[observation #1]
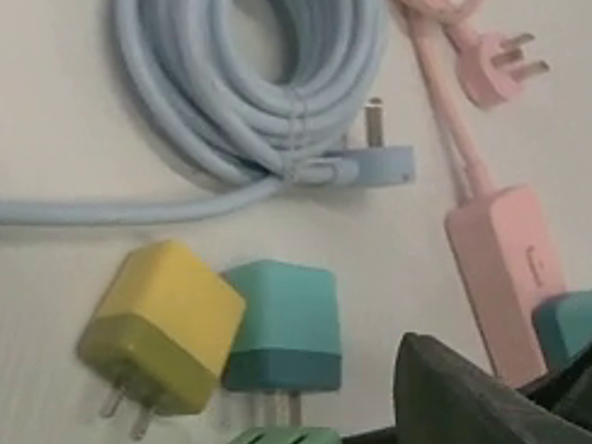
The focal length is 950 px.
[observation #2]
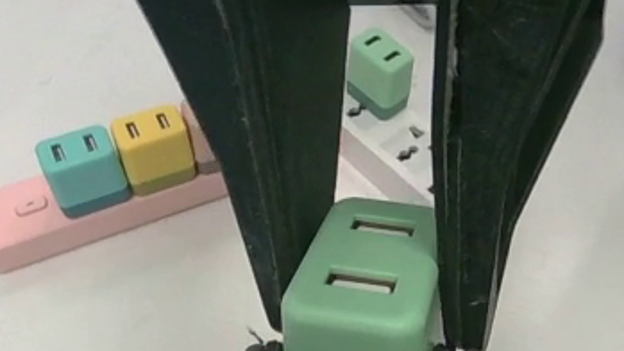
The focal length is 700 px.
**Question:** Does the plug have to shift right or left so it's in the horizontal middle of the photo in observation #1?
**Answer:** Right

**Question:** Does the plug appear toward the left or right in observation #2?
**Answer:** Left

